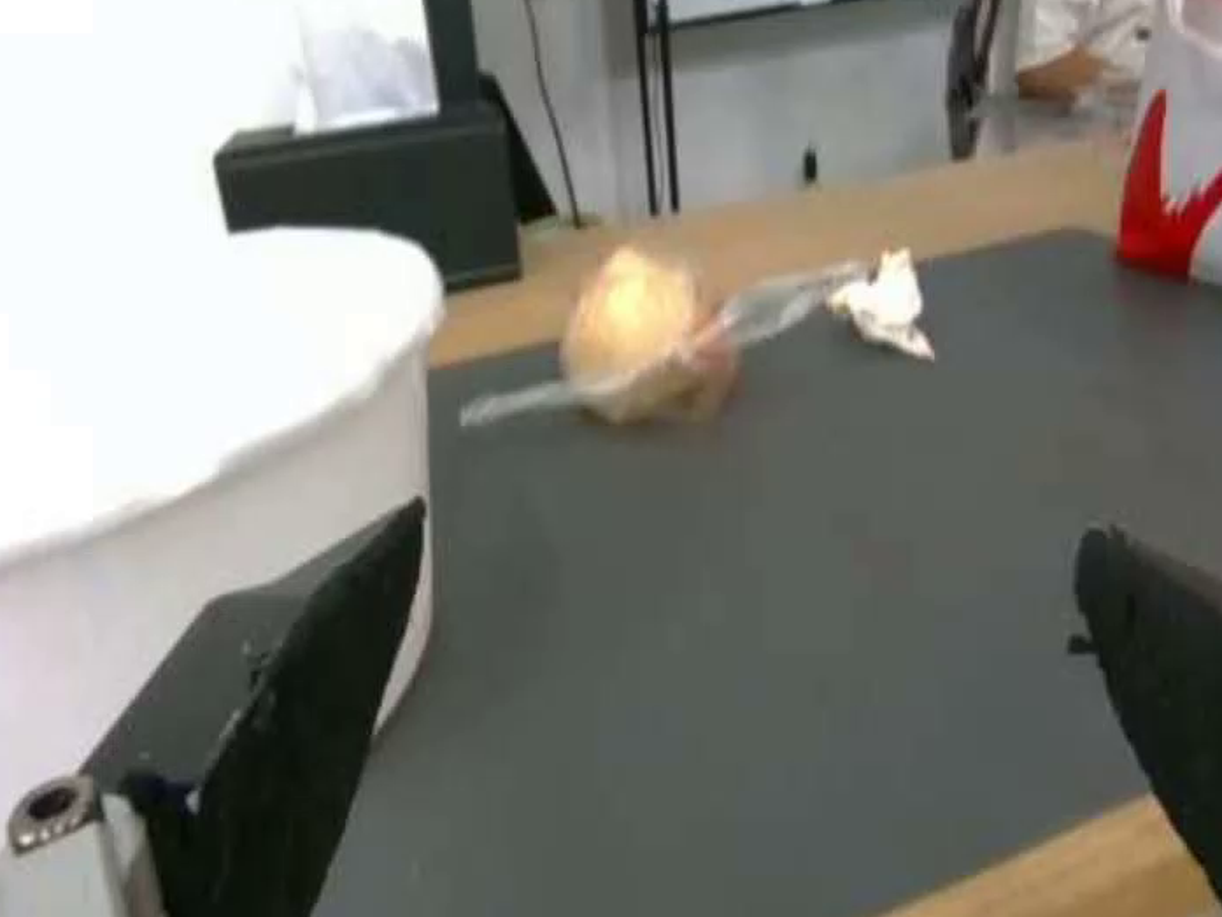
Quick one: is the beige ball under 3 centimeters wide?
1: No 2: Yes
1: No

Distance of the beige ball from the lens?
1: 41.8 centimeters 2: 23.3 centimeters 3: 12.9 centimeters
1: 41.8 centimeters

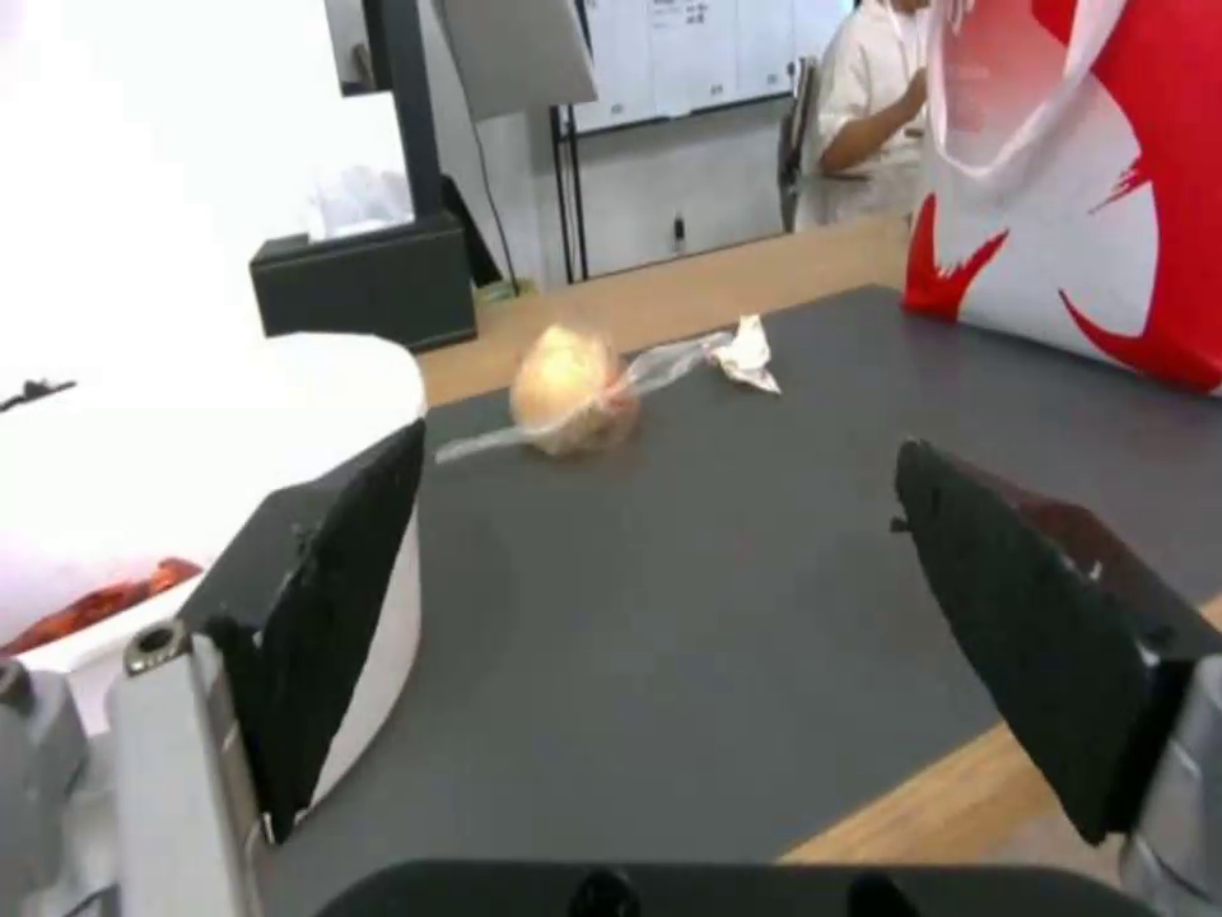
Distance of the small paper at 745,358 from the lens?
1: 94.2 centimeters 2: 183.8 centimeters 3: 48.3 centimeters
3: 48.3 centimeters

